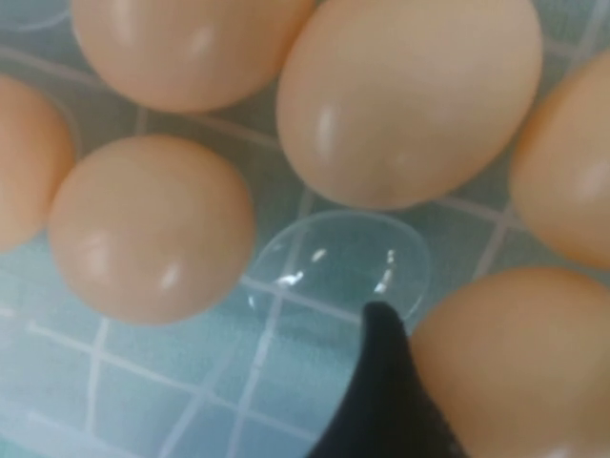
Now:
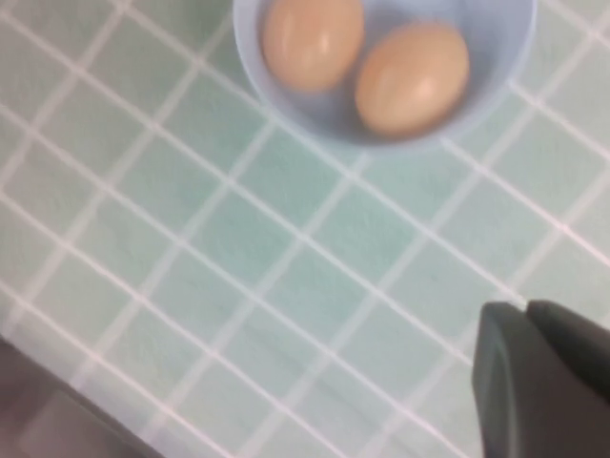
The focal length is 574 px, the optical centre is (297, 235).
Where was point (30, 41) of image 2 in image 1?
out of view
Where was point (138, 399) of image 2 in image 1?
out of view
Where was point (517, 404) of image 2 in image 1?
on the gripper
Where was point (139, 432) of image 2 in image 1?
out of view
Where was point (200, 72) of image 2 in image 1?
out of view
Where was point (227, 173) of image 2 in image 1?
out of view
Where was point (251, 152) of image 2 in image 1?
out of view
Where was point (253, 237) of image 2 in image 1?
out of view
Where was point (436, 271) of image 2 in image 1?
out of view
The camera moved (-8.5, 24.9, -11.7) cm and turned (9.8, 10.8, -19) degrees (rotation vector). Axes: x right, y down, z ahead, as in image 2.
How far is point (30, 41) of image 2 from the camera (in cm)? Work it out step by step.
Match in image 1: out of view, so can't triangulate
Depth by eye ≈ 29.6 cm
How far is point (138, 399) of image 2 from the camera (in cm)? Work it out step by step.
Match in image 1: out of view, so can't triangulate
Depth by eye ≈ 30.6 cm
